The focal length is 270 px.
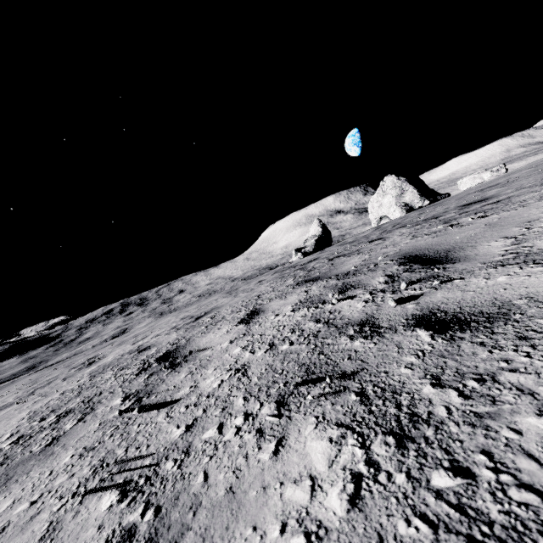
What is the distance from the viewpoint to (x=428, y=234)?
3.72 meters

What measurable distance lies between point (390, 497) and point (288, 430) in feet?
1.42

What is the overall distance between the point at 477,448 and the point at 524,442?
0.31 feet

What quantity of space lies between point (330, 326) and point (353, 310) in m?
0.24

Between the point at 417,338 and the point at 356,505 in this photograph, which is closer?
the point at 356,505

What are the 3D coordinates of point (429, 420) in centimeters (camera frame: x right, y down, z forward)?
(45, 43, 78)

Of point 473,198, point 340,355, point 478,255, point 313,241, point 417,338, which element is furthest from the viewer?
point 313,241

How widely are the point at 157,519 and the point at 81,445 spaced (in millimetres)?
1156

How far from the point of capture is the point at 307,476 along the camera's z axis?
2.53 feet

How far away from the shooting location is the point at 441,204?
385 inches

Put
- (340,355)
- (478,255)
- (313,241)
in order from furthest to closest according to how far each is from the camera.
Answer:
(313,241) > (478,255) > (340,355)

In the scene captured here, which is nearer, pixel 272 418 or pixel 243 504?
pixel 243 504

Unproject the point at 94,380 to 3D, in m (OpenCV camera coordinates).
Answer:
(-2.20, 1.36, 3.38)

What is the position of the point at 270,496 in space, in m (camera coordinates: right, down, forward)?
(0.00, 0.63, 0.76)

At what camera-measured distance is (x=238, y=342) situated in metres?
2.41

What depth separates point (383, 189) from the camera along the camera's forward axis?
3194 cm

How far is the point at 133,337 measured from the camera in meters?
8.48

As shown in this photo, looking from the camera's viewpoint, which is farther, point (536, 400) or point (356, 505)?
point (536, 400)

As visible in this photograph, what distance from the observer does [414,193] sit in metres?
29.7

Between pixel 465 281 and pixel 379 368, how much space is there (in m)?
0.91

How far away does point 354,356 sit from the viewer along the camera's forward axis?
1.30 meters

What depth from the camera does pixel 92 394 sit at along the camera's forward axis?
2.77 m

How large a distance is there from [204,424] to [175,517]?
0.46m
